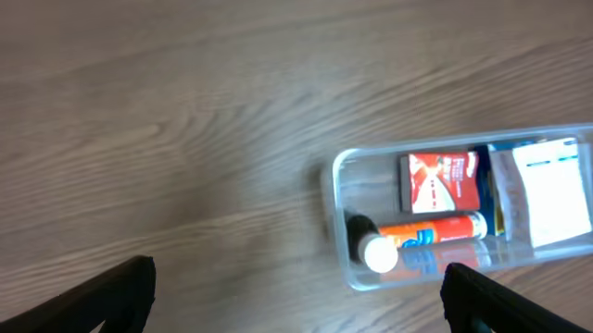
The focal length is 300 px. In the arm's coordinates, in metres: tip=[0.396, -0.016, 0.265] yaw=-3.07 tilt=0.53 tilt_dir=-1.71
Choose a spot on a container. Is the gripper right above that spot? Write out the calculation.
Container: pixel (361, 174)
Going straight down, the gripper lands at: (268, 208)
Error right in the image ≈ 0.115 m
Error up in the image ≈ 0.043 m
Image right, in the arm's axes = (cos(yaw), sin(yaw)) = (cos(-3.07), sin(-3.07)) = (-0.997, -0.072)
Image up, in the arm's axes = (-sin(yaw), cos(yaw)) = (0.072, -0.997)
Move = error right × image right + error up × image up = 0.115 × (-0.997, -0.072) + 0.043 × (0.072, -0.997) = (-0.112, -0.051) m
Target = tip + move = (0.396, -0.016) + (-0.112, -0.051) = (0.284, -0.067) m
Length of the move = √((-0.112)² + (-0.051)²) = 0.123 m
Lined up (within 0.02 m)? 0.123 ≥ 0.02, so no
